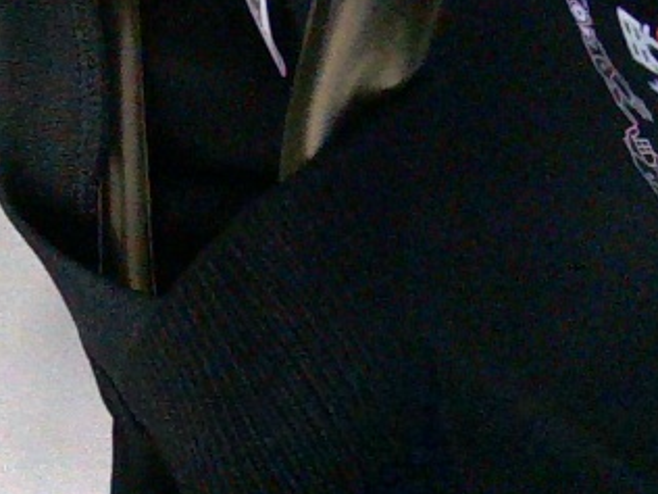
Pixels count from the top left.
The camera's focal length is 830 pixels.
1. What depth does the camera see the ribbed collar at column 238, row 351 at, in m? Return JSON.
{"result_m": 0.063}
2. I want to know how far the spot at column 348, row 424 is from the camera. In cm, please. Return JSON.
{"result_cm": 6.3}
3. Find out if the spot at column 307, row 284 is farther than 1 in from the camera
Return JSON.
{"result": true}
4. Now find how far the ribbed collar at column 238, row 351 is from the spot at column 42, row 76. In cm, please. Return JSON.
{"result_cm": 7.7}
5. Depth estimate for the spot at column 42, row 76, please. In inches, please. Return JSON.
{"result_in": 4.8}
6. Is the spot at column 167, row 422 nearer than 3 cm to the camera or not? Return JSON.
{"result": false}
